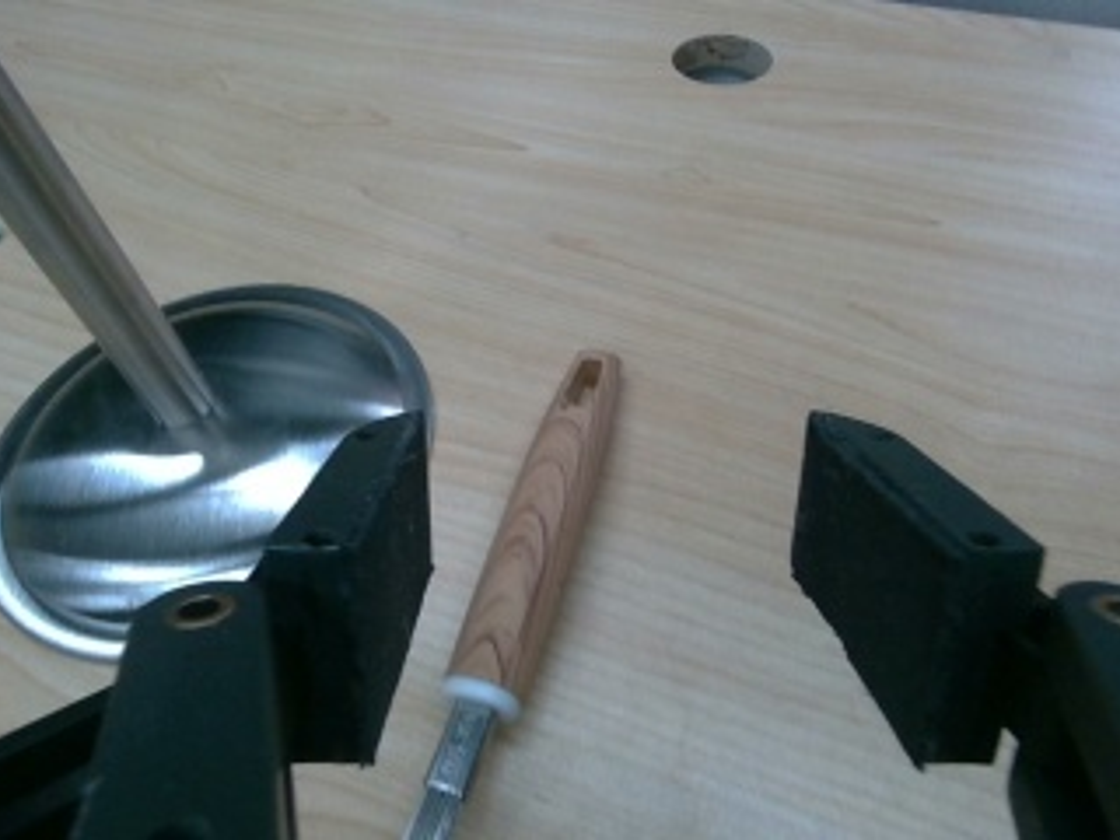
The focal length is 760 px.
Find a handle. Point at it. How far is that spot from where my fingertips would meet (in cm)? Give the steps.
Where the fingertips would meet: pixel (611, 464), depth ≈ 11.2 cm
Handle: pixel (533, 547), depth ≈ 20.0 cm
Forward = object depth - fingertip depth = 20.0 - 11.2 = 8.8 cm
Right of the fingertips ≈ -1.3 cm
Down from the fingertips ≈ 2.7 cm
Total distance = sqrt(forward^2 + right^2 + down^2) = sqrt(8.8^2 + (-1.3)^2 + 2.7^2) = 9.3 cm
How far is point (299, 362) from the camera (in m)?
0.260
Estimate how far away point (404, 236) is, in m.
0.309
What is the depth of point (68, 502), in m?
0.231
